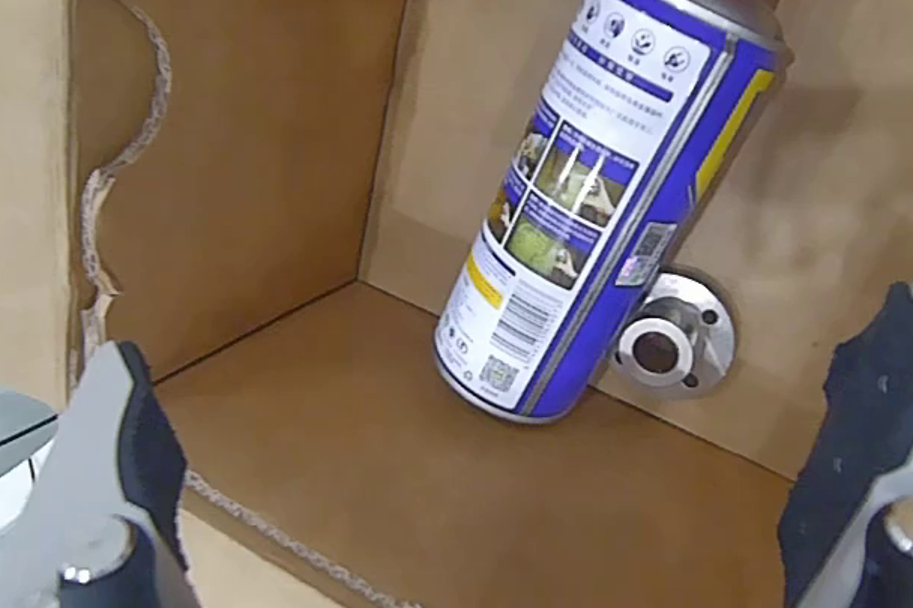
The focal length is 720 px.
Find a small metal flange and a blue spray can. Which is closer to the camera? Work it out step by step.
Small metal flange: at (679, 353), depth ≈ 28.2 cm
Blue spray can: at (620, 156), depth ≈ 21.7 cm
Comparison: 21.7 < 28.2
Answer: blue spray can
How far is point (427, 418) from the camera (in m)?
0.278
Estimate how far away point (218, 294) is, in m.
0.264
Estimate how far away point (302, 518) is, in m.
0.221
